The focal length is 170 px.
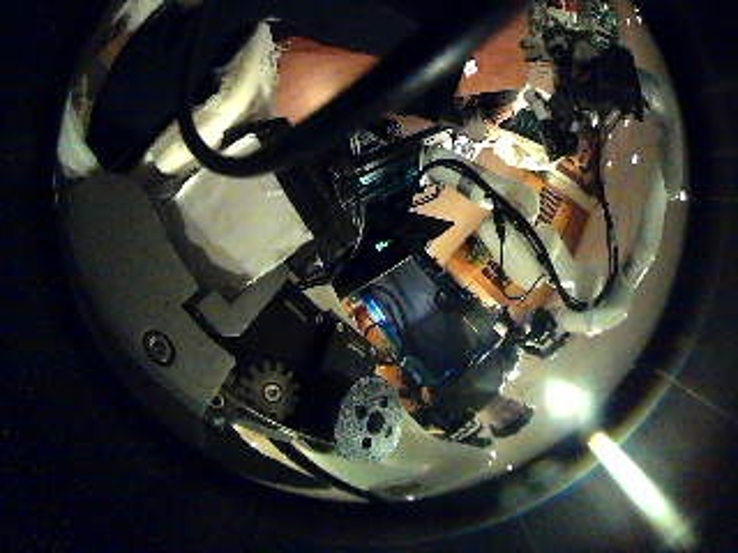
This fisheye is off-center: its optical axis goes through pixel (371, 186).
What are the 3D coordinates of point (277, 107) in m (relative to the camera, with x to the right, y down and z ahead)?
(-0.123, -0.105, 0.200)

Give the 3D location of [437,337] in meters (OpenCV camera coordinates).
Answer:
(0.278, 0.643, 0.561)

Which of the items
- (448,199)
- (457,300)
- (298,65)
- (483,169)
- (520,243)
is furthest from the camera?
(448,199)

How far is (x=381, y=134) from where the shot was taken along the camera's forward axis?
46.5 cm

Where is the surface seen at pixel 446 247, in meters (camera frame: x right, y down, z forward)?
(1.645, 1.348, 3.551)

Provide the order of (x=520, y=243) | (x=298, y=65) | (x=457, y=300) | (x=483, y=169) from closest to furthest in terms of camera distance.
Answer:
(x=298, y=65) → (x=520, y=243) → (x=483, y=169) → (x=457, y=300)

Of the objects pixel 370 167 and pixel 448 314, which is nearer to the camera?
pixel 370 167

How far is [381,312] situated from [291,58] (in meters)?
0.832

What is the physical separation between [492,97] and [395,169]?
0.865 metres

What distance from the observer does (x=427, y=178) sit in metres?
0.526

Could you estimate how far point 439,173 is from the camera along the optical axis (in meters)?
0.469

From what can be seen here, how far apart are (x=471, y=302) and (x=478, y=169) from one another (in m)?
0.566

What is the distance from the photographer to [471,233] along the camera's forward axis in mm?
4162

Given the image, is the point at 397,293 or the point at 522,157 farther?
the point at 522,157

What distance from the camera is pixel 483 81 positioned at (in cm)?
37.4

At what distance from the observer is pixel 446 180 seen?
1.481 ft

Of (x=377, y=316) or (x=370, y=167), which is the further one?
(x=377, y=316)

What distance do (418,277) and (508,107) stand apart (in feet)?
3.454

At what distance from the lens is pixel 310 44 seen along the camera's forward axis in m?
0.175

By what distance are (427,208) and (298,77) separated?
7.109ft

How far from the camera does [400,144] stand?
44.0 cm

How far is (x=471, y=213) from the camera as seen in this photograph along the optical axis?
10.653 feet

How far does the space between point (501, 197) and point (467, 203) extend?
2.905 metres
